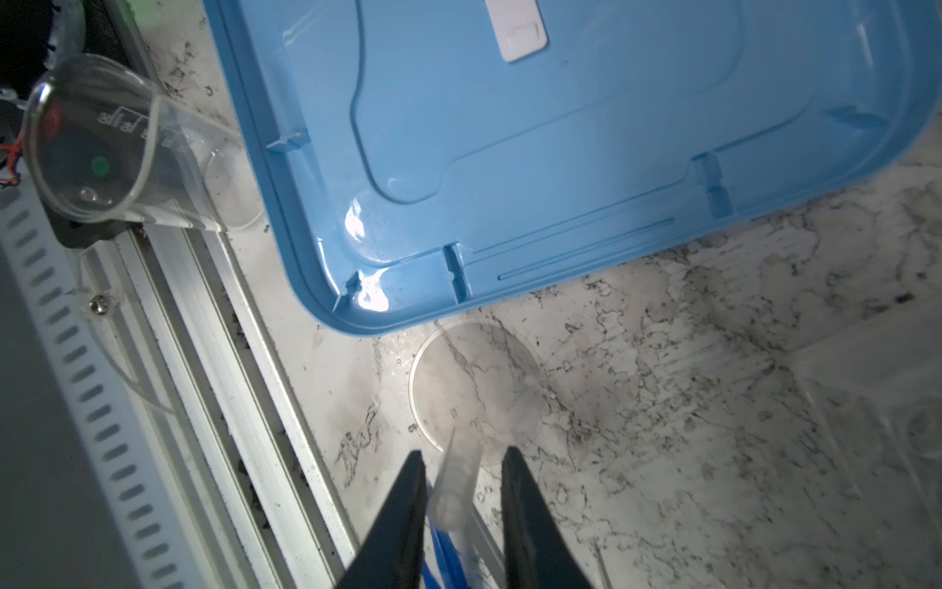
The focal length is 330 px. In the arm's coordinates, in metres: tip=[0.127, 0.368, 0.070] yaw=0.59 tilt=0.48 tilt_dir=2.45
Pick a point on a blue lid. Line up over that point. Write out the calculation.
Blue lid: at (459, 176)
Spot straight below the gripper: (471, 400)
Gap right in the picture ≈ -0.004 m
Gap up in the picture ≈ 0.092 m
Picture right, in the arm's axes = (cos(yaw), sin(yaw)) = (cos(0.59), sin(0.59)) = (0.831, 0.556)
Picture up, in the arm's axes = (-sin(yaw), cos(yaw)) = (-0.556, 0.831)
Move = gap right × picture right + gap up × picture up = -0.004 × (0.831, 0.556) + 0.092 × (-0.556, 0.831) = (-0.054, 0.074) m
New position = tip + move = (0.127, 0.368) + (-0.054, 0.074) = (0.073, 0.442) m
Length of the move = √((-0.054)² + 0.074²) = 0.092 m
Lined up to begin with (within 0.02 m)? 0.092 ≥ 0.02, so no
